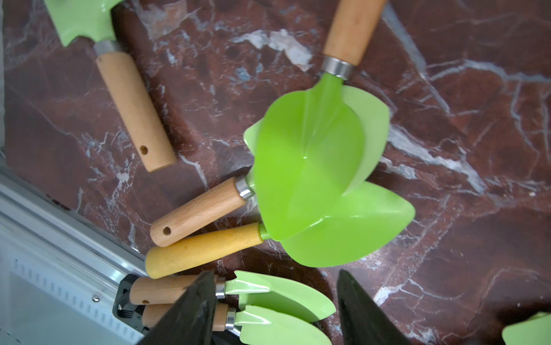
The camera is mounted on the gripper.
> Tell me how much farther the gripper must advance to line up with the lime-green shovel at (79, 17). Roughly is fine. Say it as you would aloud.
ten centimetres
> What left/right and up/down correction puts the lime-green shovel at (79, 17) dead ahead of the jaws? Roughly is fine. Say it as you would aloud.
left: thirteen centimetres and up: twelve centimetres
